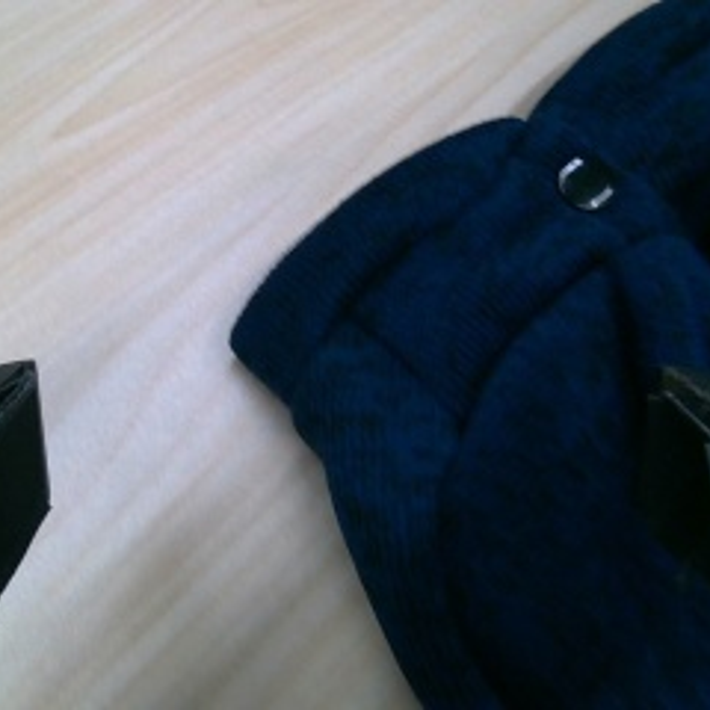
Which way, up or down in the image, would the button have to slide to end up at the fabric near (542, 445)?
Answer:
down
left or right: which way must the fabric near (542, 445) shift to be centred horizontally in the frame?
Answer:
left
